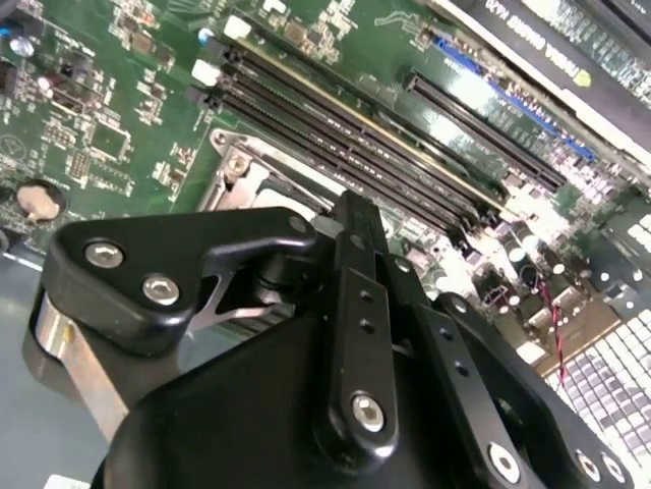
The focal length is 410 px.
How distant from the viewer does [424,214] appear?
0.202m

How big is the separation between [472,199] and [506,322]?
8.8 cm

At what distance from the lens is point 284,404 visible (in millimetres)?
66

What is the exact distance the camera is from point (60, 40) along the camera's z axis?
167 millimetres

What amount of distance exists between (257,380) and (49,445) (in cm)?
16.1

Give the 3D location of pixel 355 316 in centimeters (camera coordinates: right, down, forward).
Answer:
(0.6, 1.5, 8.2)

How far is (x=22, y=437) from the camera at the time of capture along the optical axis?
0.551ft

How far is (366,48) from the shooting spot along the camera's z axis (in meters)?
0.166

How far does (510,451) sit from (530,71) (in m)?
0.091

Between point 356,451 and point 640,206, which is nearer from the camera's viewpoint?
point 356,451

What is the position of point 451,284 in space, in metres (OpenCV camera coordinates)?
(0.073, 0.024, 0.232)

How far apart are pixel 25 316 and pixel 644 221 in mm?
309

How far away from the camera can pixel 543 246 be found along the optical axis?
21.8cm

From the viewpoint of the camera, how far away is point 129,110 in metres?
0.182

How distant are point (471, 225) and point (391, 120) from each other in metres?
0.066

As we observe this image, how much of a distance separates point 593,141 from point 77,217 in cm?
23.2

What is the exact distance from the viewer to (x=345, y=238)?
0.116 meters

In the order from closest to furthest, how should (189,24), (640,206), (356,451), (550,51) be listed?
(356,451), (550,51), (189,24), (640,206)

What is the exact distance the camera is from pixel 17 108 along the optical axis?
0.183 m

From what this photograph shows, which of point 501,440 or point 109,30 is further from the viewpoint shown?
point 109,30

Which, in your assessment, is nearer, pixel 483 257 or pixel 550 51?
pixel 550 51

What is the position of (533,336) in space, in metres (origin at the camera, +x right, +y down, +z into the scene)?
(0.118, 0.053, 0.225)

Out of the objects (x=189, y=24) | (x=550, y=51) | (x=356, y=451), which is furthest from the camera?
(x=189, y=24)
